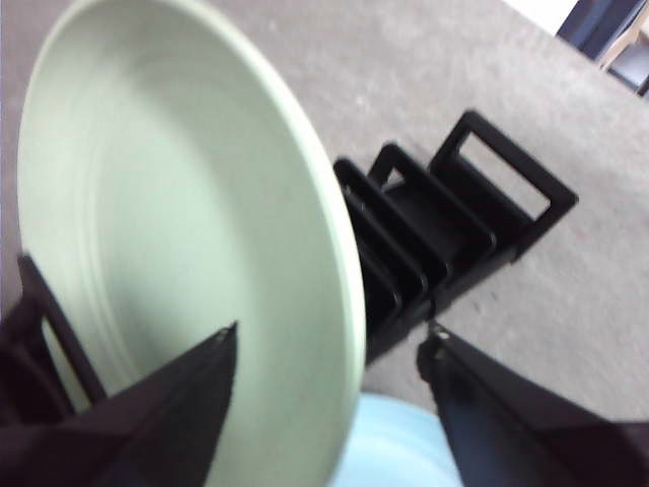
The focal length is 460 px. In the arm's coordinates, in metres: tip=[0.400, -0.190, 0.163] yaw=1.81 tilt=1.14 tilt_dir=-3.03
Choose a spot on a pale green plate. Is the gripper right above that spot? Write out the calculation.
Pale green plate: at (184, 213)
Spot straight below the gripper: (331, 337)
Gap right in the picture ≈ -0.055 m
Gap up in the picture ≈ 0.067 m
Picture right, in the arm's axes = (cos(yaw), sin(yaw)) = (cos(1.81), sin(1.81)) = (-0.237, 0.972)
Picture up, in the arm's axes = (-sin(yaw), cos(yaw)) = (-0.972, -0.237)
Move = gap right × picture right + gap up × picture up = -0.055 × (-0.237, 0.972) + 0.067 × (-0.972, -0.237) = (-0.052, -0.069) m
Target = tip + move = (0.400, -0.190) + (-0.052, -0.069) = (0.348, -0.259) m
Length of the move = √((-0.052)² + (-0.069)²) = 0.086 m
Lined up (within 0.02 m)? 0.086 ≥ 0.02, so no
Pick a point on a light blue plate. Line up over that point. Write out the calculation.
Light blue plate: at (398, 446)
Spot straight below the gripper: (331, 337)
Gap right in the picture ≈ 0.081 m
Gap up in the picture ≈ 0.030 m (measured parallel to the ground, though from here the point appears below the landing spot)
Picture right, in the arm's axes = (cos(yaw), sin(yaw)) = (cos(1.81), sin(1.81)) = (-0.237, 0.972)
Picture up, in the arm's axes = (-sin(yaw), cos(yaw)) = (-0.972, -0.237)
Move = gap right × picture right + gap up × picture up = 0.081 × (-0.237, 0.972) + 0.030 × (-0.972, -0.237) = (-0.048, 0.072) m
Target = tip + move = (0.400, -0.190) + (-0.048, 0.072) = (0.352, -0.118) m
Length of the move = √((-0.048)² + 0.072²) = 0.087 m
Lined up before the move (within 0.02 m)? 0.087 ≥ 0.02, so no
